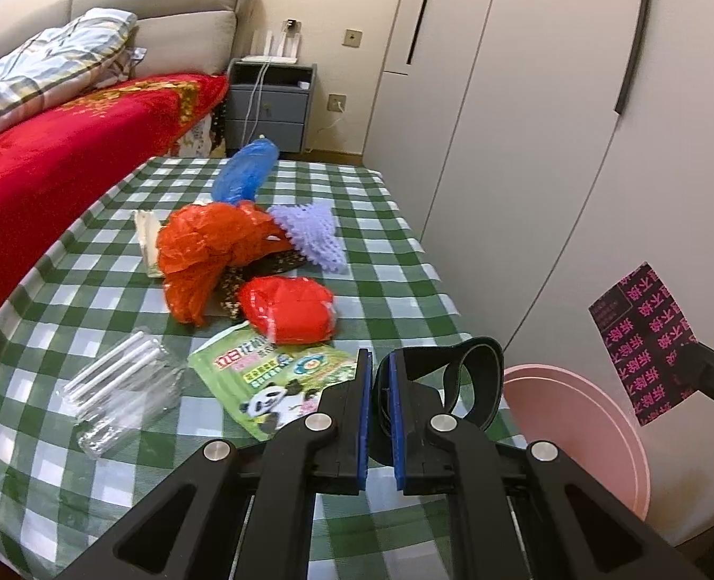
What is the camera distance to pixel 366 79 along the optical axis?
4.391 ft

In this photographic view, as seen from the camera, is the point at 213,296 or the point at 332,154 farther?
the point at 332,154

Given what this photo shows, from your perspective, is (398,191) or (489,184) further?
(398,191)

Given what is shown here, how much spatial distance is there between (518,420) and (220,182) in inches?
17.23

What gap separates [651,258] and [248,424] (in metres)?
0.425

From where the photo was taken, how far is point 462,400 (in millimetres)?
241

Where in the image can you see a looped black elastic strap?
(467, 372)

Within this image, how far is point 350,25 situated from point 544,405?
1617 millimetres

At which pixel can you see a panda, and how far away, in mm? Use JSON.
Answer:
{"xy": [276, 377], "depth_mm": 228}

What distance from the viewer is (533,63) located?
0.405 meters

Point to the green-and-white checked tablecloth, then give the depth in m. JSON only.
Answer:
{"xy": [382, 260], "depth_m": 0.384}

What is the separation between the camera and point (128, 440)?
0.161m

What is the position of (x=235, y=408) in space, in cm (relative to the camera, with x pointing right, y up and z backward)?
(-8.4, -8.1, -20.2)

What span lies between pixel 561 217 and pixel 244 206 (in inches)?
16.51

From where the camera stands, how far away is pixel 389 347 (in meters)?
0.277

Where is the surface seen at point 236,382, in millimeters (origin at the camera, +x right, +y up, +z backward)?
(-88, -68, -220)

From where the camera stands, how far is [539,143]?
1.409ft

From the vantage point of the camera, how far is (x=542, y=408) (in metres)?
0.342

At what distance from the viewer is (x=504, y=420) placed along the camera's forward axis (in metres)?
0.227

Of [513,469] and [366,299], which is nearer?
[513,469]
